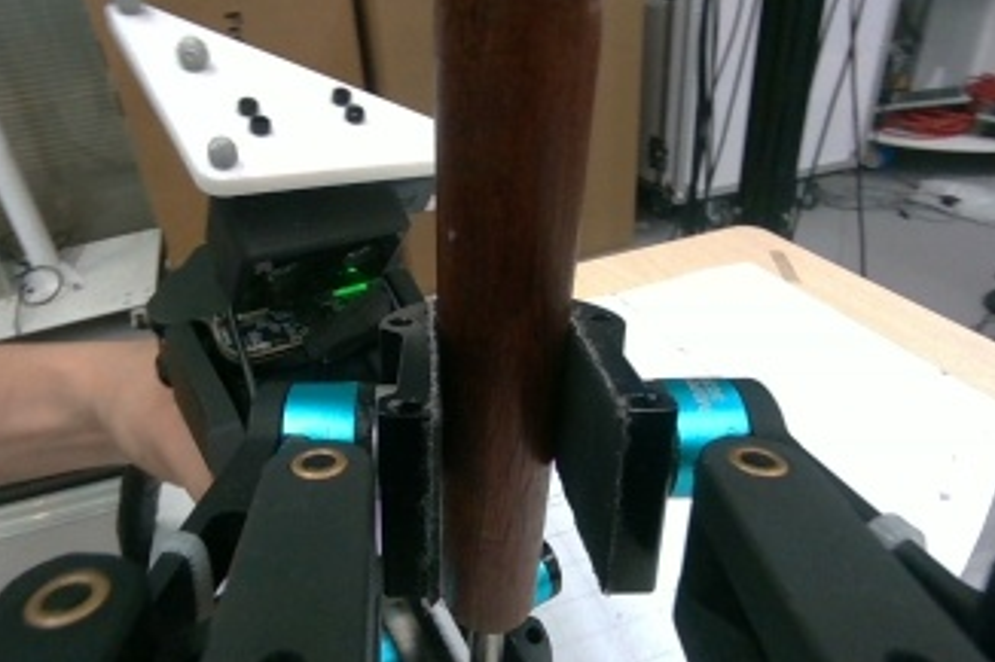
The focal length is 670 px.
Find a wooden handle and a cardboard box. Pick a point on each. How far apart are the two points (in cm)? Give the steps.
Wooden handle: pixel (514, 13), depth ≈ 7.2 cm
Cardboard box: pixel (276, 4), depth ≈ 161.3 cm
Gap in the image plane ≈ 85.1 cm
Depth gap = 161.3 - 7.2 = 154.1 cm
Straight-line distance = √(gap in the image plane² + depth gap²) = √(85.1² + 154.1²) = 176.0 cm
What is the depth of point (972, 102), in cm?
236.9
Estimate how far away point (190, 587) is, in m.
0.064
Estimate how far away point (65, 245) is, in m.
2.524
